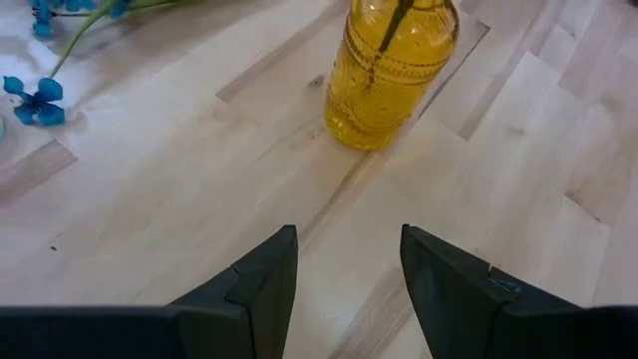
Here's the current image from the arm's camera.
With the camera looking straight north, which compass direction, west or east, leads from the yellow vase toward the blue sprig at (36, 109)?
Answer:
west
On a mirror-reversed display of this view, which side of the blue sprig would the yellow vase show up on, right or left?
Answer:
left
